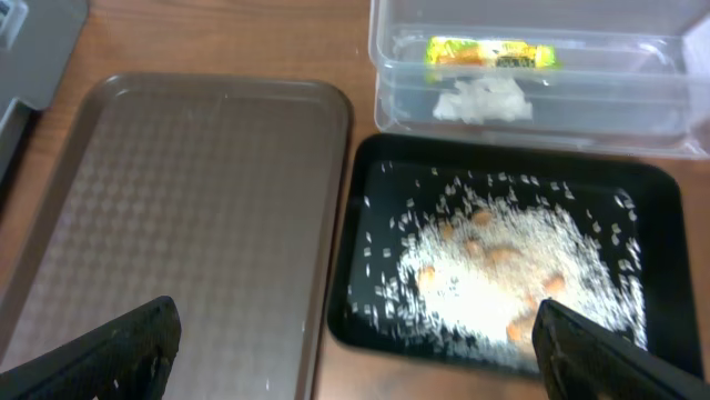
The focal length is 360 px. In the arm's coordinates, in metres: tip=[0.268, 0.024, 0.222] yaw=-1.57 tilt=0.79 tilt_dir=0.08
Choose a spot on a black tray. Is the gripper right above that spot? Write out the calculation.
Black tray: pixel (397, 159)
Spot straight below the gripper: (374, 333)
Offset right in the picture ~ 0.025 m
Offset up in the picture ~ 0.159 m
Picture right, in the arm's axes = (cos(yaw), sin(yaw)) = (cos(-1.57), sin(-1.57)) = (0.001, -1.000)
Picture up, in the arm's axes = (-sin(yaw), cos(yaw)) = (1.000, 0.001)
Move = offset right * picture right + offset up * picture up = 0.025 * (0.001, -1.000) + 0.159 * (1.000, 0.001) = (0.159, -0.025) m
New position = tip + move = (0.268, 0.024) + (0.159, -0.025) = (0.427, -0.001) m
Length of the move = sqrt(0.159**2 + (-0.025)**2) = 0.161 m
Lined up (within 0.02 m)? 0.161 >= 0.02, so no
